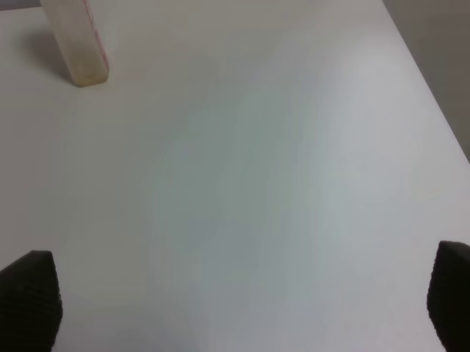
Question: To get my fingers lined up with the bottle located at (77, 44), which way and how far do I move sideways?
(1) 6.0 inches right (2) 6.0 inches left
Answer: 2

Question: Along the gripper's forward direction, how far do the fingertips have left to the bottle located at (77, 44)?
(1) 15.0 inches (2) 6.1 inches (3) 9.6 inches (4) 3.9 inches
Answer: 1

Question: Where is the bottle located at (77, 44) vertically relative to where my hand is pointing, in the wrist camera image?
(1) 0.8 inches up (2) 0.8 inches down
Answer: 1

